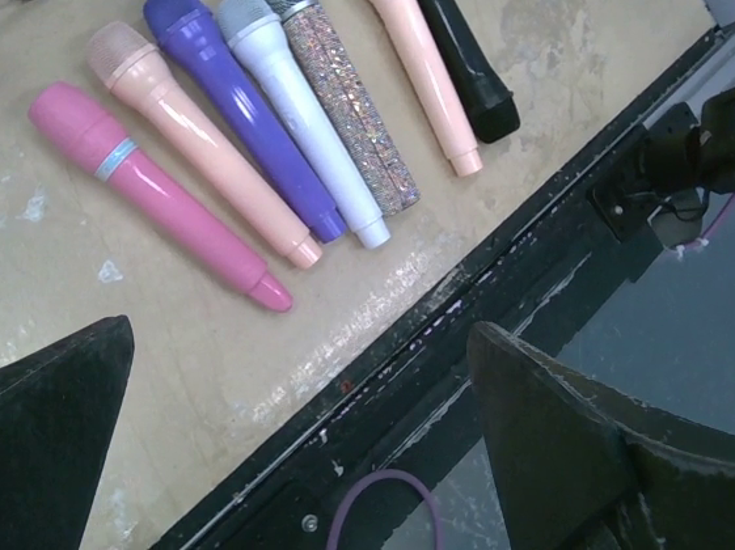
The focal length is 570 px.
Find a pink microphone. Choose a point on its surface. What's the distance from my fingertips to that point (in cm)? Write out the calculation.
Where the fingertips would meet: at (298, 331), depth ≈ 14.8 cm
Pink microphone: at (71, 118), depth ≈ 38.2 cm
Forward = object depth − fingertip depth = 38.2 − 14.8 = 23.4 cm
Right of the fingertips ≈ -16.6 cm
Down from the fingertips ≈ -10.6 cm
Distance = √(forward² + right² + down²) = √(23.4² + (-16.6)² + (-10.6)²) = 30.6 cm
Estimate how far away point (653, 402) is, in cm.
59.8
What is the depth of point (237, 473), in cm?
44.1
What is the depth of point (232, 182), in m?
0.43
